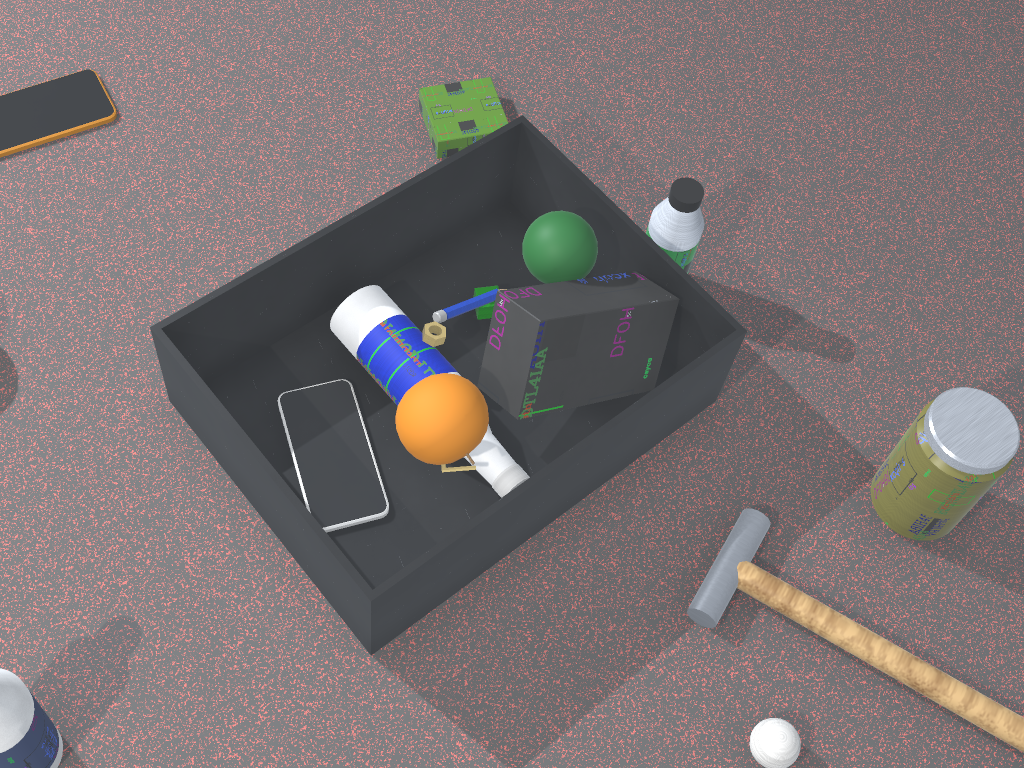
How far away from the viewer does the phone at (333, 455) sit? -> 1135 millimeters.
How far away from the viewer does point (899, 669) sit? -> 1070 millimeters.
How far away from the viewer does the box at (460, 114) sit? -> 1332 millimeters.
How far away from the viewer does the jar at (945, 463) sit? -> 1053 millimeters.
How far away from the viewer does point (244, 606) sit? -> 1069 millimeters.
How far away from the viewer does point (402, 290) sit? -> 1242 millimeters.
